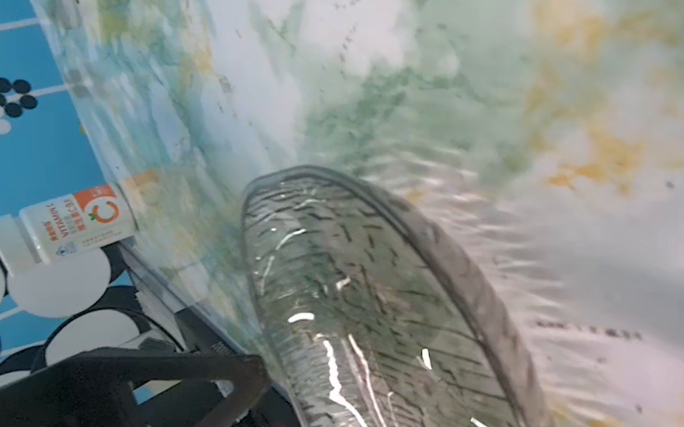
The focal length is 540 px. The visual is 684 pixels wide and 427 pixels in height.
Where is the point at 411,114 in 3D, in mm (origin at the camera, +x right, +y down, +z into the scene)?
(17, -21, 125)

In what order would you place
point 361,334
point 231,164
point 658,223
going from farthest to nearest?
point 231,164
point 361,334
point 658,223

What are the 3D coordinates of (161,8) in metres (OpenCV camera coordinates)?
(-0.066, -0.077, 0.249)

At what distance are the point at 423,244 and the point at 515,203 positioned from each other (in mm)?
33

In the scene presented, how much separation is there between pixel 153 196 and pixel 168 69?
15.9cm

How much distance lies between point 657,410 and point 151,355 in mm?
224

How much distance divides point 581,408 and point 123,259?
0.621 meters

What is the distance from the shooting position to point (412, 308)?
0.517 ft

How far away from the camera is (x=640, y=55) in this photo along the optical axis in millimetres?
71

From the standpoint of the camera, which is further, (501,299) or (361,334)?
(361,334)

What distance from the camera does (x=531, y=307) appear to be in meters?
0.111

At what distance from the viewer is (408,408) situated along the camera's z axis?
0.185 meters

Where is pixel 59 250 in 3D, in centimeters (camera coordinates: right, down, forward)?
(-19.9, 2.7, 49.1)

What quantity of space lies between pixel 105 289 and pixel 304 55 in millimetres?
563

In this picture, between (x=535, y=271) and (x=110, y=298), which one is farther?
(x=110, y=298)

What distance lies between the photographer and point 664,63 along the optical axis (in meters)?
0.068

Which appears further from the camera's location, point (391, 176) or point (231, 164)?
point (231, 164)

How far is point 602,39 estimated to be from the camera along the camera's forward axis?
0.076 metres

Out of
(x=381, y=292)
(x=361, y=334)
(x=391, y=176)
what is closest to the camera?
(x=391, y=176)

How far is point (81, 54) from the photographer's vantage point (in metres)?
0.428

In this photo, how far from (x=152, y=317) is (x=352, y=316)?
1.675ft

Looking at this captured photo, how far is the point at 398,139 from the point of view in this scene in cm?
13.4

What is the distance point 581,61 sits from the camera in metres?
0.080
